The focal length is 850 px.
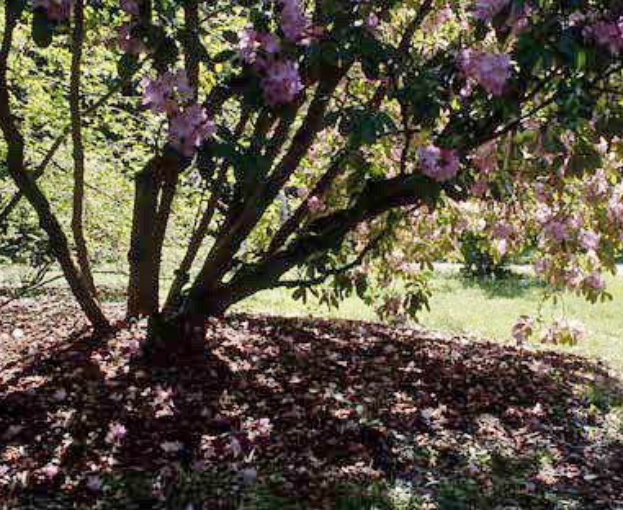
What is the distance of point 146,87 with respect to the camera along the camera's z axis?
2748mm

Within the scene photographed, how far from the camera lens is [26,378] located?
200 inches

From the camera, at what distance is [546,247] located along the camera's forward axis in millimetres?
6235

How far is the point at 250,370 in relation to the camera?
17.6 ft

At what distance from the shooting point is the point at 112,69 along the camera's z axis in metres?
6.72

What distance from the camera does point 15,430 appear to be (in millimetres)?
4280

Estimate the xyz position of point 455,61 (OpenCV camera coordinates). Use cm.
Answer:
(57, -77, 330)

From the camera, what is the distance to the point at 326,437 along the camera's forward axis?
4476mm

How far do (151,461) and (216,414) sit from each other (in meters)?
0.66

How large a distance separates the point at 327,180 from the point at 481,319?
17.8 ft

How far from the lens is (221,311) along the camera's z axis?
5436mm

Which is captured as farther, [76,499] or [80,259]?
[80,259]

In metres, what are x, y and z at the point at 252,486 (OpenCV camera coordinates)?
(-0.26, 1.03, 3.85)

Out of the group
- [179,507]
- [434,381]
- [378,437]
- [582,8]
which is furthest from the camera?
[434,381]

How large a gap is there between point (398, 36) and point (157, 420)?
302cm

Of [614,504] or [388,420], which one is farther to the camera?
[388,420]

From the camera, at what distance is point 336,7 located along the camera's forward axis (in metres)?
2.96

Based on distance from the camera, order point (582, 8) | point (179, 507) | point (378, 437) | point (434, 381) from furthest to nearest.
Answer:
1. point (434, 381)
2. point (378, 437)
3. point (179, 507)
4. point (582, 8)

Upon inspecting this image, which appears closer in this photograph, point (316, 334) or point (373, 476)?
point (373, 476)

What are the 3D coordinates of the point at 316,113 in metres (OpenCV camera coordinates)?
(0.03, -0.83, 4.97)

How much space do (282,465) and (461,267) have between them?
520 inches

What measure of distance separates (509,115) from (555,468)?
211cm

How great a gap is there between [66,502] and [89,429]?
0.75 meters
